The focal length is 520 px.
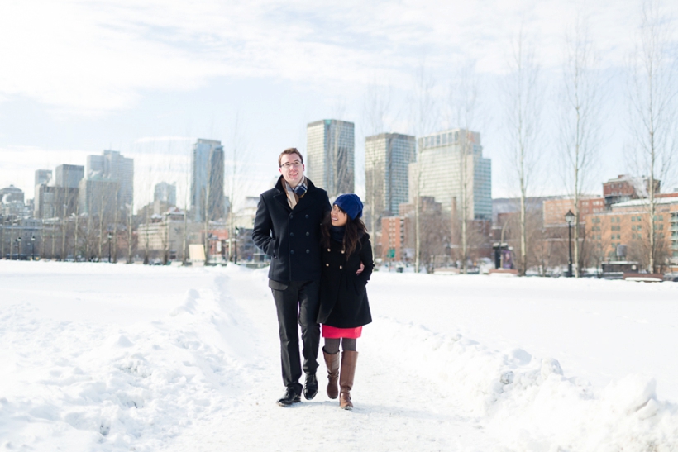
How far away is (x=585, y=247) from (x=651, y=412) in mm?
49327

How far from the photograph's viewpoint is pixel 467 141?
99.3 feet

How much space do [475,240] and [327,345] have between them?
67.3m

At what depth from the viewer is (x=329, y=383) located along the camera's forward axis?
15.0 feet

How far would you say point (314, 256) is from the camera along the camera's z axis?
4.37 meters

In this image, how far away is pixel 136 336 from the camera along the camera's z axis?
6449 mm

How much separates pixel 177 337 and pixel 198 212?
62217mm

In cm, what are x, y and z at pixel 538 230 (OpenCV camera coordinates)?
(2017, 42, 5266)

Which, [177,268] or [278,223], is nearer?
[278,223]

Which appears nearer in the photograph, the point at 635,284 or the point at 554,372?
the point at 554,372

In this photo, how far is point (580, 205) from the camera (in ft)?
85.8

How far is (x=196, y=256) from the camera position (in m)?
44.0

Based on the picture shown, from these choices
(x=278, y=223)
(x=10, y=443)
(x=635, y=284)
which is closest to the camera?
(x=10, y=443)

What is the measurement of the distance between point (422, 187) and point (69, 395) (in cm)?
2901

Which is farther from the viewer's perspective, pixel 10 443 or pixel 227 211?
pixel 227 211

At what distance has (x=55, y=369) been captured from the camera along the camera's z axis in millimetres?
4547

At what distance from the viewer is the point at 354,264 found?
441 cm

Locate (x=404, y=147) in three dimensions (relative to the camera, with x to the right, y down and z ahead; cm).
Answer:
(448, -535, 3550)

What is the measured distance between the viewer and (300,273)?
14.2 feet

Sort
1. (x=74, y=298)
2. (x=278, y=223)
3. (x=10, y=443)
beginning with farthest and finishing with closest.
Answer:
1. (x=74, y=298)
2. (x=278, y=223)
3. (x=10, y=443)

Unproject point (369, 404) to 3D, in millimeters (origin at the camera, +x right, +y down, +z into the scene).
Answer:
(262, 1551, 4527)

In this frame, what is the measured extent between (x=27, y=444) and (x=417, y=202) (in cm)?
3058

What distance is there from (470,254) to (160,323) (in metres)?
67.5
